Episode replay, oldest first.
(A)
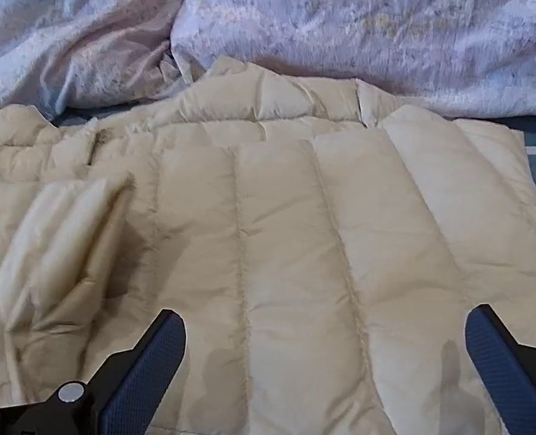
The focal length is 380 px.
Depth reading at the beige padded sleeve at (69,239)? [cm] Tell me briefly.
Depth: 13.9 centimetres.
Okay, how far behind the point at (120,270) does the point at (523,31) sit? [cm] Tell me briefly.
Around 4.6 centimetres, I think.
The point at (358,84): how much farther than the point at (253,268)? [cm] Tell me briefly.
11.0 centimetres behind.
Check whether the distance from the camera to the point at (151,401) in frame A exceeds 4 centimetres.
yes
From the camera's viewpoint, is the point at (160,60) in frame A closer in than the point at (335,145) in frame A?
no
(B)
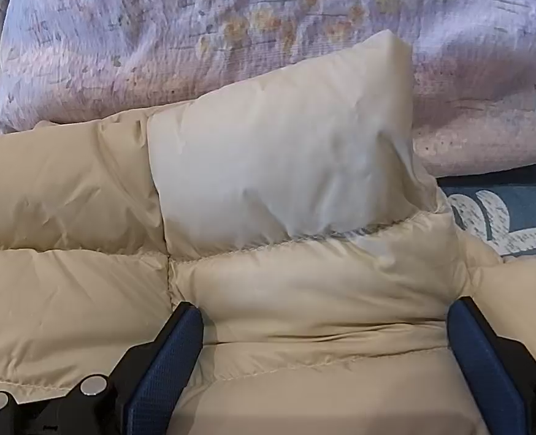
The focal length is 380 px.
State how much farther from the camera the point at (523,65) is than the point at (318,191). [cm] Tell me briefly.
2.2 centimetres behind.
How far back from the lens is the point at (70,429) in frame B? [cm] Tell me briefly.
Roughly 6.0 centimetres.
